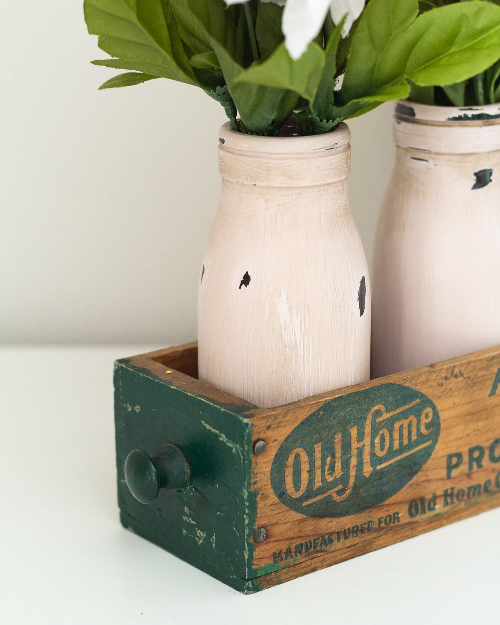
depth at the round wooden knob near (156, 472) (cm) = 53.9
the spot at pixel (363, 468) camera distance (cm) = 55.9
estimated depth of the spot at pixel (347, 250) (cm) = 54.5
depth of the spot at pixel (470, 248) (cm) = 58.9
the spot at pixel (363, 468) distance from the round wooden knob near (156, 472) (cm) = 8.5
the spot at pixel (254, 233) range from camera (cm) = 53.6
